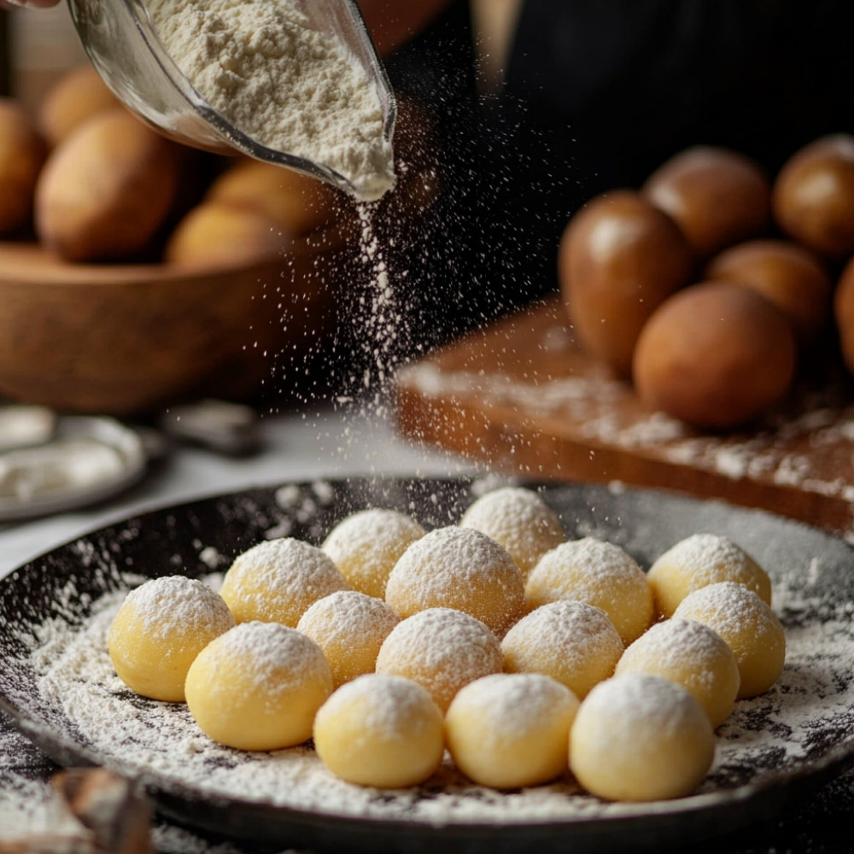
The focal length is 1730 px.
object width the brown egg seen at (x=619, y=271)	4.5 cm.
viewer distance to the brown egg seen at (x=619, y=271)	59.5 cm.
